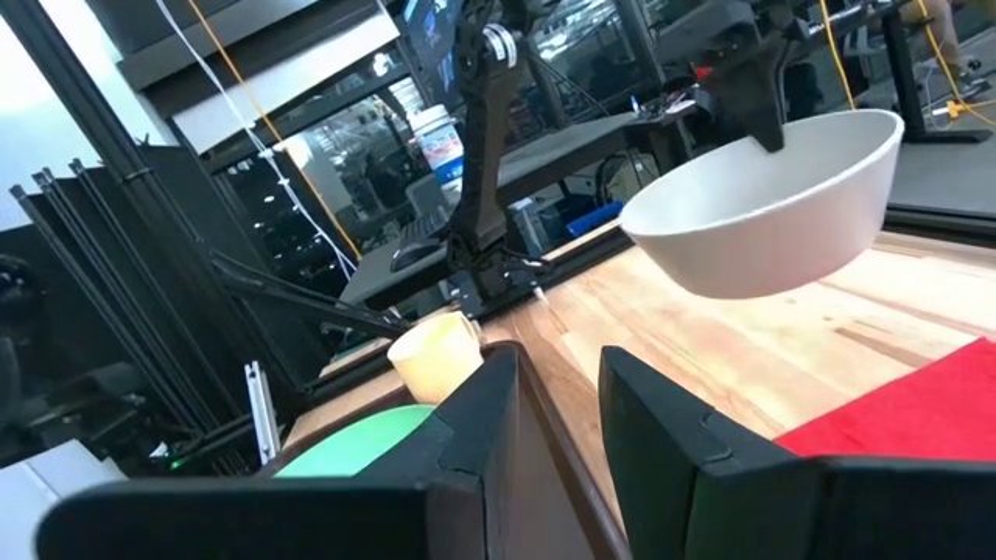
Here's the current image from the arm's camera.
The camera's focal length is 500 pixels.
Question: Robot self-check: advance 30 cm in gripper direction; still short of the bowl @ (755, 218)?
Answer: No

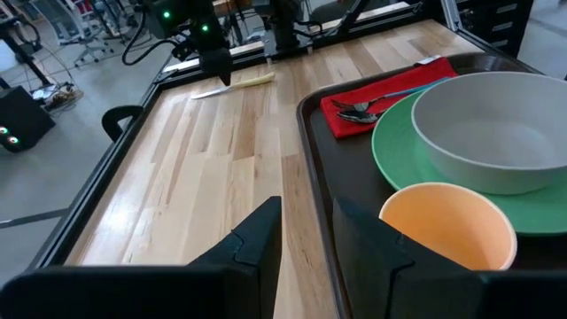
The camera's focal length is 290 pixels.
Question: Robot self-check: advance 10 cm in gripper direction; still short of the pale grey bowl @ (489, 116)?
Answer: Yes

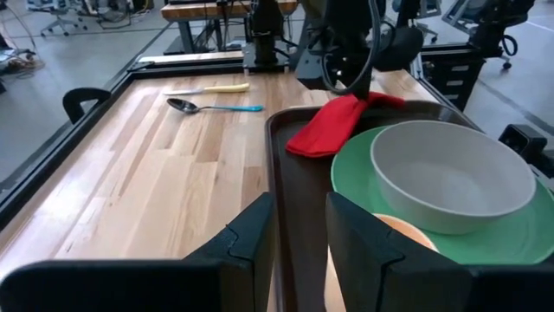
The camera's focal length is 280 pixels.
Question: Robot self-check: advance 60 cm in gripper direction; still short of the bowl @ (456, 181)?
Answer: No

